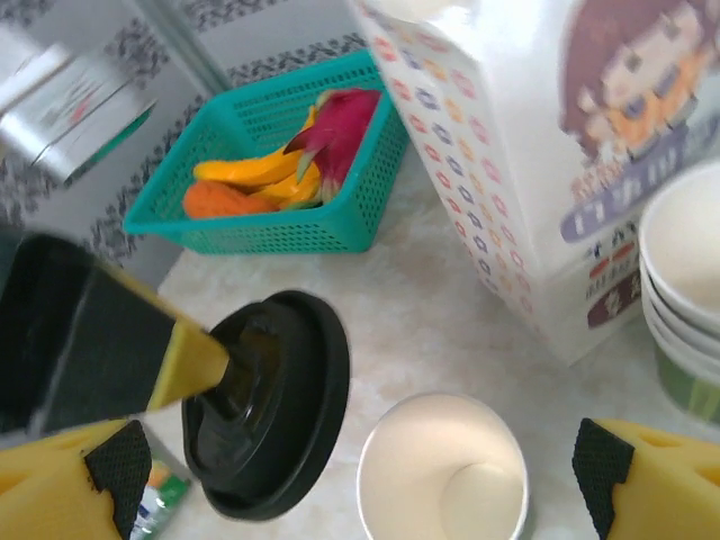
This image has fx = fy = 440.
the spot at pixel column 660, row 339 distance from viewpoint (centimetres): 20.7
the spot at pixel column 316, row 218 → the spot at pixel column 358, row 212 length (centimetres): 6.3
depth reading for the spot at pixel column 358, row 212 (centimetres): 43.8
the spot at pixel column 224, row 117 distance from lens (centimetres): 66.8
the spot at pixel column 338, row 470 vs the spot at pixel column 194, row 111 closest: spot at pixel column 338, row 470
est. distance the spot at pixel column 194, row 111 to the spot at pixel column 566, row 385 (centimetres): 68.2
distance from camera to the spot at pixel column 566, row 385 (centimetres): 31.9
